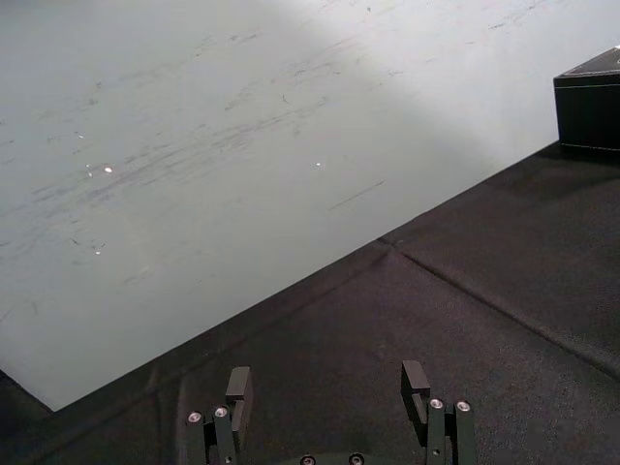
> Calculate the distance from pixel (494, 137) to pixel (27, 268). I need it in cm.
82.2 cm
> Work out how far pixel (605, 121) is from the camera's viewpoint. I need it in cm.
47.3 cm
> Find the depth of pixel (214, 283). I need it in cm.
65.0 cm
